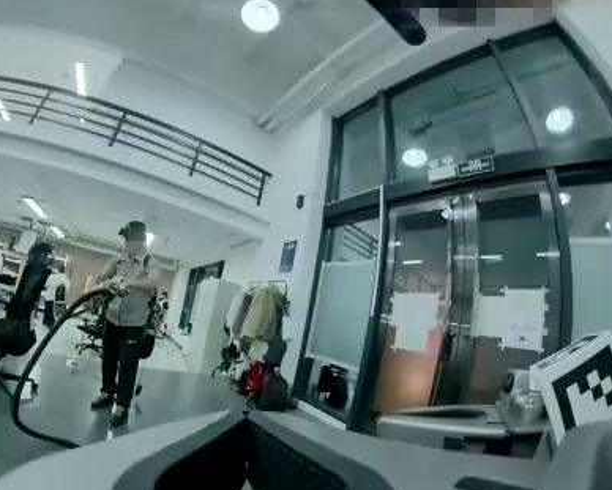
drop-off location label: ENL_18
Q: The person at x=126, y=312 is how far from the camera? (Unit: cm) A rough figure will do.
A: 150
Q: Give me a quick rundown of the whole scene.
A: It's an indoor workspace with a high ceiling, a railed upper level and tall dark-framed glass doors on the right. Someone in a cap and dark trousers stands on the left holding a thick black hose or cable, with office chairs and another person further back. Clothes hang on a rack with bags below it near the middle, and a black-and-white marker pattern sits at the right edge.
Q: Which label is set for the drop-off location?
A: It's ENL_18.
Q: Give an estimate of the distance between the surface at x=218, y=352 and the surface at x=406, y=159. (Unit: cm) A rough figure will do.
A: 409
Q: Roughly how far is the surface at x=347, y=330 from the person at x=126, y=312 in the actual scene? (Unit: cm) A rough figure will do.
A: 238
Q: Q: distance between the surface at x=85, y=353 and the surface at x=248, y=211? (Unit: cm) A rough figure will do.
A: 377
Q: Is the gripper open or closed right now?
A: I can't tell for sure, since the jaws aren't clearly visible in this view.
